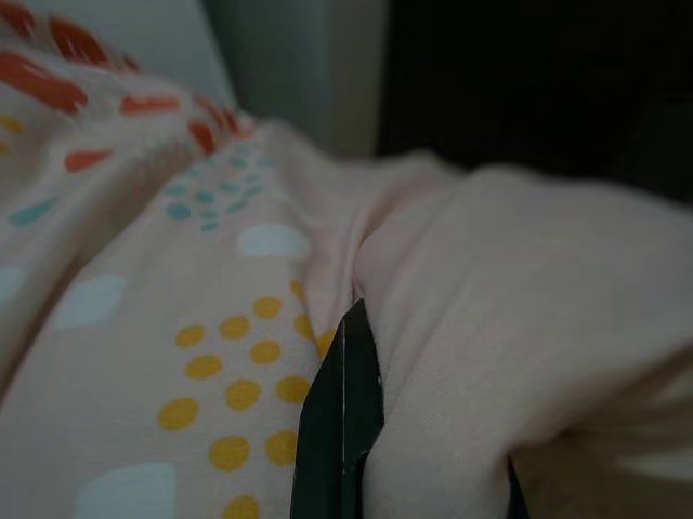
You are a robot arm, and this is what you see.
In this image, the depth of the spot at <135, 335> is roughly 9cm.
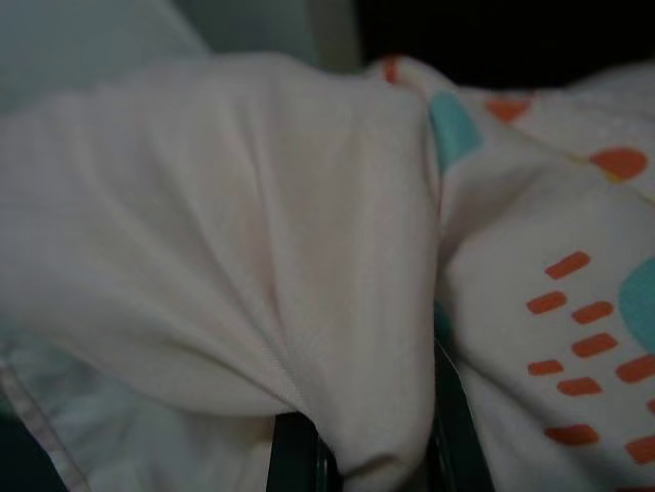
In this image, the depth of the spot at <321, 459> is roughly 6cm.
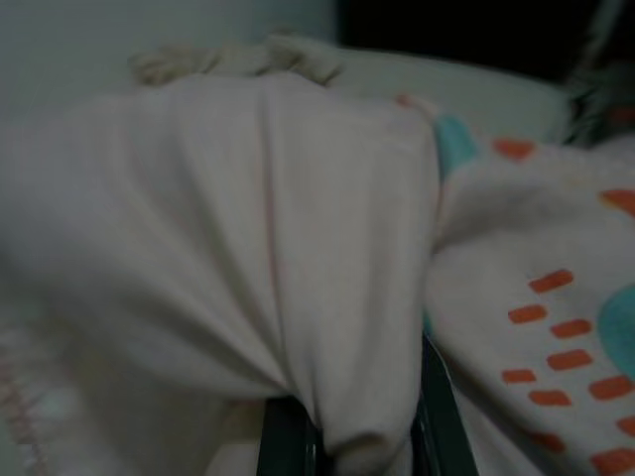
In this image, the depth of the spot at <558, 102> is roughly 95cm.
